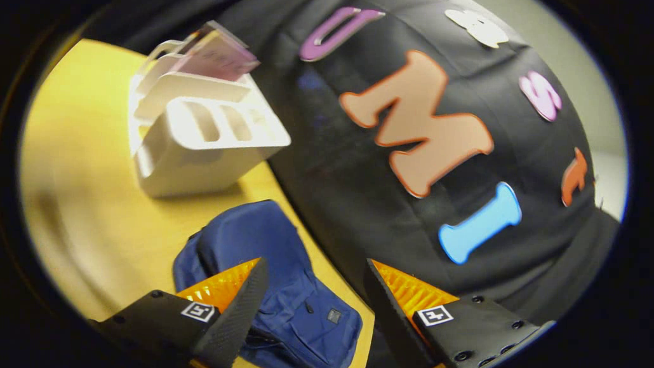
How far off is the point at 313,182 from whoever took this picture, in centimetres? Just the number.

63.3

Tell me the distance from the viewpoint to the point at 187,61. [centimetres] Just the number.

28.3

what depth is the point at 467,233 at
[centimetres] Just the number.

49.0

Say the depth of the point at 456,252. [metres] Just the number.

0.502

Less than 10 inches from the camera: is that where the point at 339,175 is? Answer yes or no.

No

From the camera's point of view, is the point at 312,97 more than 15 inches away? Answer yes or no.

Yes

